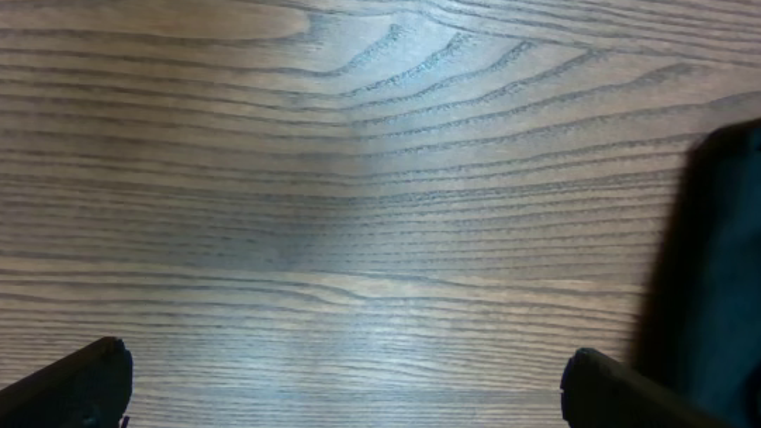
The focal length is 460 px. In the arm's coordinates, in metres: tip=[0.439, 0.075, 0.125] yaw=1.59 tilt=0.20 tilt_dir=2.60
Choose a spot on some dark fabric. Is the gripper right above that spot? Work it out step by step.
Dark fabric: pixel (719, 341)
Spot straight below the gripper: (318, 196)
Gap right in the image ~ 0.208 m
Gap up in the image ~ -0.074 m
Image right, in the arm's axes = (cos(yaw), sin(yaw)) = (cos(1.59), sin(1.59)) = (-0.019, 1.000)
Image up, in the arm's axes = (-sin(yaw), cos(yaw)) = (-1.000, -0.019)
Move = gap right * image right + gap up * image up = 0.208 * (-0.019, 1.000) + (-0.074) * (-1.000, -0.019) = (0.070, 0.209) m
Target = tip + move = (0.439, 0.075) + (0.070, 0.209) = (0.509, 0.284) m
Distance to move = sqrt(0.070**2 + 0.209**2) = 0.220 m
Lined up (within 0.02 m)? 0.220 >= 0.02, so no
